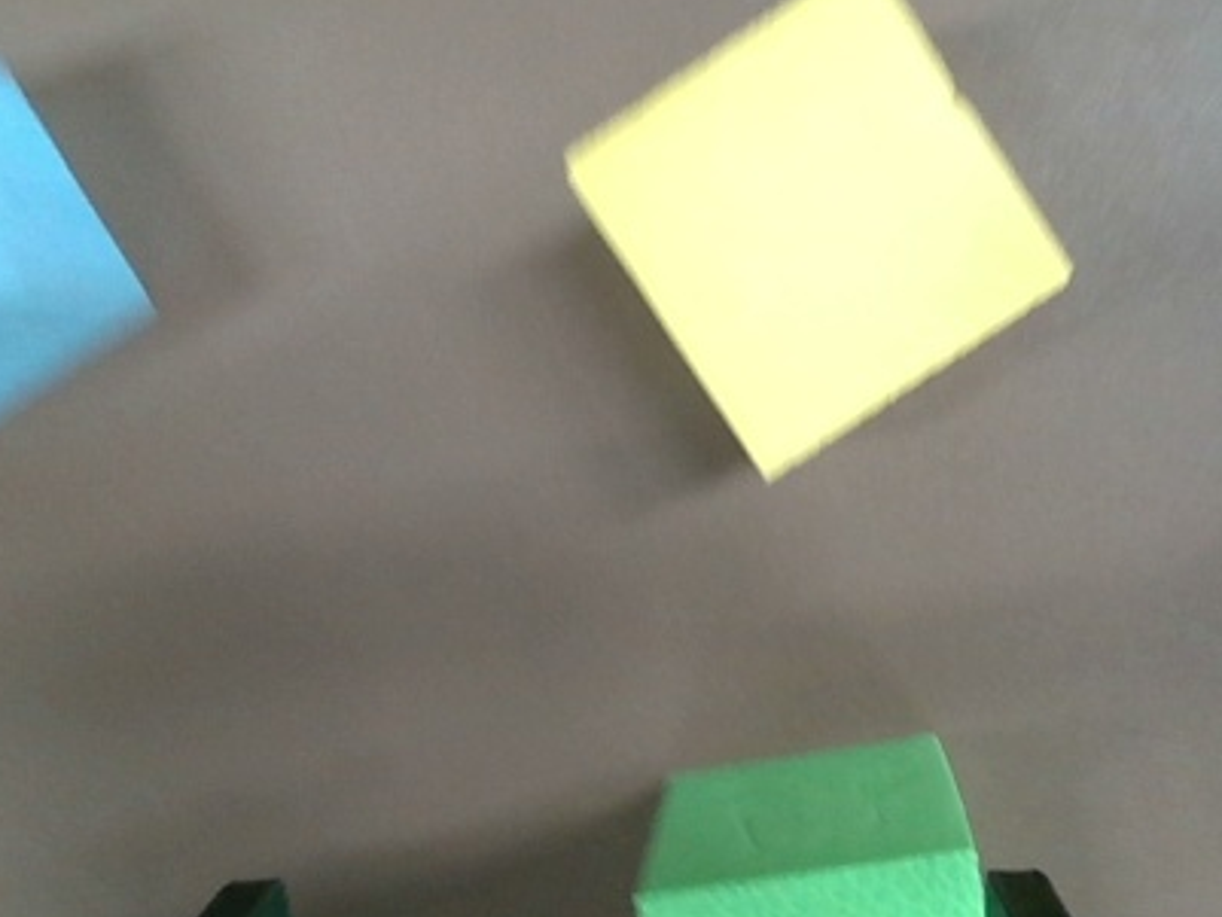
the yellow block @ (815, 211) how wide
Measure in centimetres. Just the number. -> 6.1
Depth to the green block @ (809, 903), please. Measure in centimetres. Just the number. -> 20.0
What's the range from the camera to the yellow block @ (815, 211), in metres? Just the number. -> 0.194
